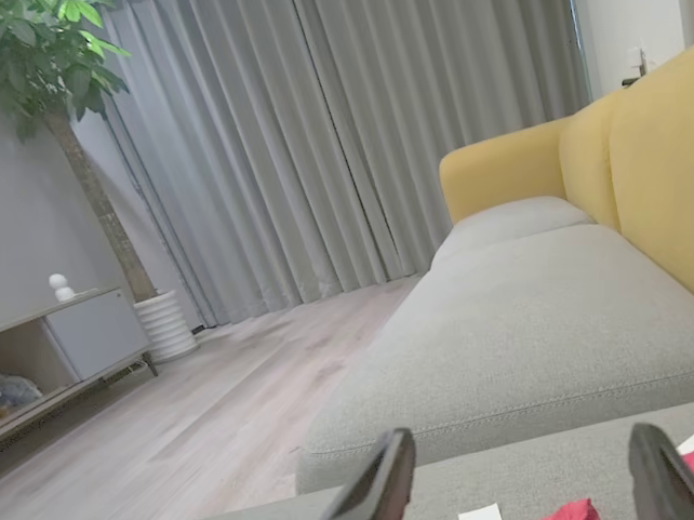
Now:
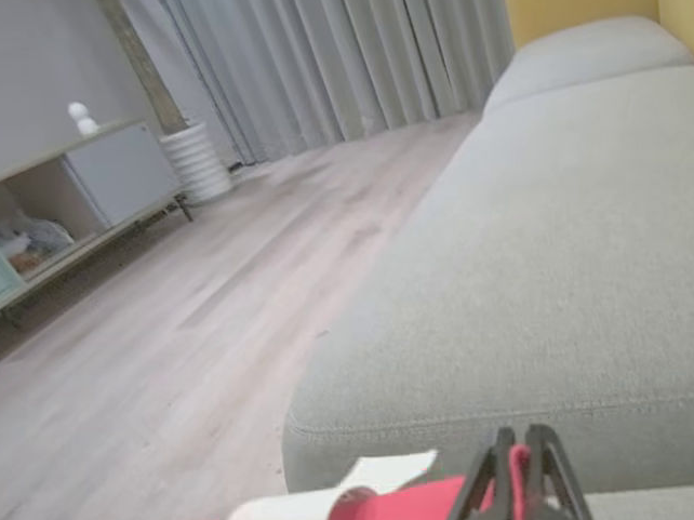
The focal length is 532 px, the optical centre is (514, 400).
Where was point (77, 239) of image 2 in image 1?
[45, 393]
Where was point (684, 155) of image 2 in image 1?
[581, 272]
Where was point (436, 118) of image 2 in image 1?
[386, 281]
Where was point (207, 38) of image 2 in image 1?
[180, 222]
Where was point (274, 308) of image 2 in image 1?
[246, 435]
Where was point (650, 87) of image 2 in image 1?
[558, 237]
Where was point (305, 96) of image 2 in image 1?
[268, 267]
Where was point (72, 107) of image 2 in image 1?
[53, 278]
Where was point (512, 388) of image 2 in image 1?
[471, 403]
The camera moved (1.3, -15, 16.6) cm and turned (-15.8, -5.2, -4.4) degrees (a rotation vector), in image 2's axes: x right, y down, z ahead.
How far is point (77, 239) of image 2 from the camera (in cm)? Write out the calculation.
In image 1: (45, 393)
Lens distortion: too large to triangulate
Depth: about 217.3 cm
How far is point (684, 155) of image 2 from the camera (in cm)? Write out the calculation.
In image 1: (581, 272)
Lens distortion: small
With the camera's turn undone = (581, 272) rotated by (15.8, 5.2, 4.4) degrees = (659, 106)
Shift in y = 106 - 155 = -49 px
Pixels from centre = 106 - 400 = -294 px
Depth = (focal length * move down - pixels from centre * move ahead) / shift = (532 * (-15) - (-294) * 16.6) / (-49) = (-7980 - (-4880.4)) / (-49) = -3099.6 / (-49) = 63.3 cm
